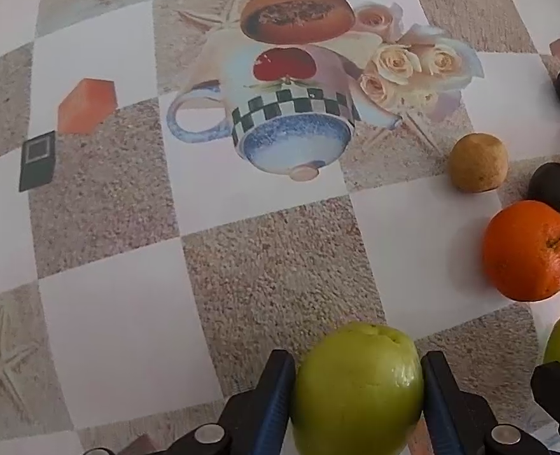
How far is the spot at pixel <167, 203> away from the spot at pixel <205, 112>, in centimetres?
About 4.0 centimetres

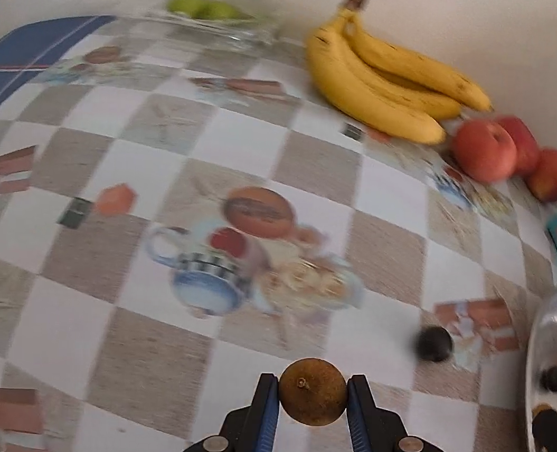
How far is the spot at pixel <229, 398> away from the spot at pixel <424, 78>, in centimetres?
About 35.3 centimetres

